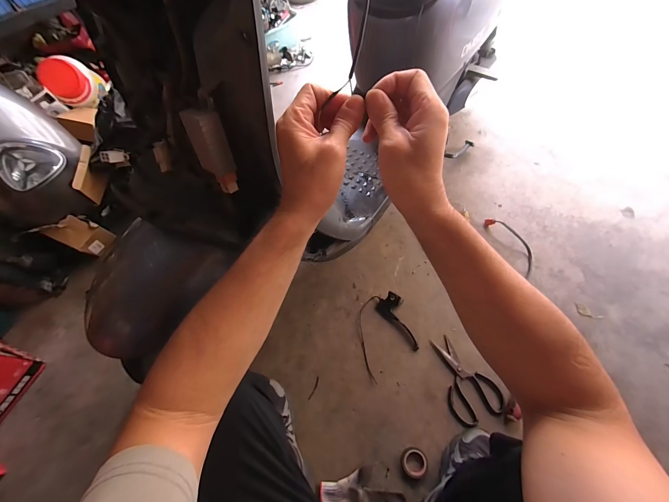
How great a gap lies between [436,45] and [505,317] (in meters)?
0.720

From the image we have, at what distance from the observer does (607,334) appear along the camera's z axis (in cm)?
80.8

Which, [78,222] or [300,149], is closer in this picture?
[300,149]

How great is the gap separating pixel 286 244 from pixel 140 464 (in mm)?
208

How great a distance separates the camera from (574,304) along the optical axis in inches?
33.74

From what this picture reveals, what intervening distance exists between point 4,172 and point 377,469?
4.437 feet

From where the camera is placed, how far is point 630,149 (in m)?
1.145

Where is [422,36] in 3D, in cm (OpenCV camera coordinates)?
(20.8, -50.8, 67.1)

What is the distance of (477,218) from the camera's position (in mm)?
1031

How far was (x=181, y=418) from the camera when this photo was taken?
26.1cm

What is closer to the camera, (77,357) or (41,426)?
(41,426)

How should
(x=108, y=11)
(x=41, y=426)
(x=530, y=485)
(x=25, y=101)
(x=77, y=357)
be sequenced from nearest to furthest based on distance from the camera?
(x=530, y=485), (x=108, y=11), (x=41, y=426), (x=77, y=357), (x=25, y=101)

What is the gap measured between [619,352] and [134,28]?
4.062 feet

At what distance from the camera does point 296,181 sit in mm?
259

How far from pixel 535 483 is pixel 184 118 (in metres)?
0.474

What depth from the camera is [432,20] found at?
651mm

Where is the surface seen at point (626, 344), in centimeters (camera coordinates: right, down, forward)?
(81.7, 26.3, 79.2)

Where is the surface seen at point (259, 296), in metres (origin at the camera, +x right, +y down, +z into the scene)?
(-0.074, 0.045, 0.277)

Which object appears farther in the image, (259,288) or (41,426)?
(41,426)

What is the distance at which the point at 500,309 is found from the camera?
265 millimetres

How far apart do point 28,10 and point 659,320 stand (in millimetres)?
2817

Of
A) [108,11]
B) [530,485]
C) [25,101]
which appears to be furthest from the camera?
[25,101]

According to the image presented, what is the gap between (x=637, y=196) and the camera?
103.7 cm
